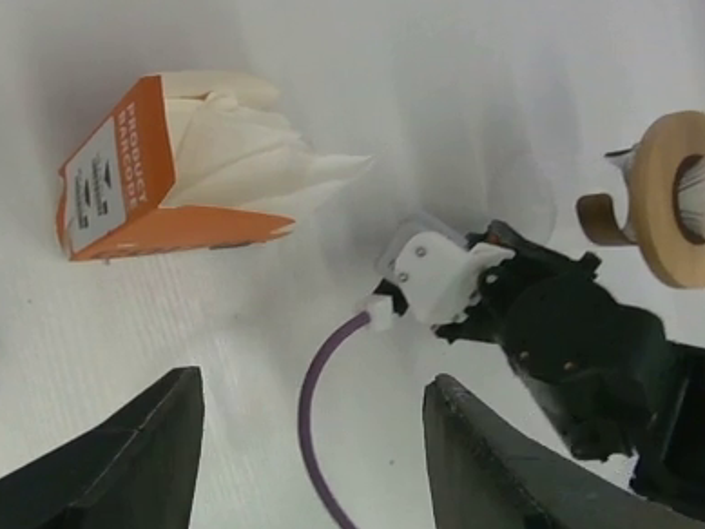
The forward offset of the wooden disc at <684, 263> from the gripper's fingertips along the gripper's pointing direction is 238 mm.
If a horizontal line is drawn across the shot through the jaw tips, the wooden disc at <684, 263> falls above it.
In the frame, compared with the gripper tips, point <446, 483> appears lower.
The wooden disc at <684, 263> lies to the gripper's right.
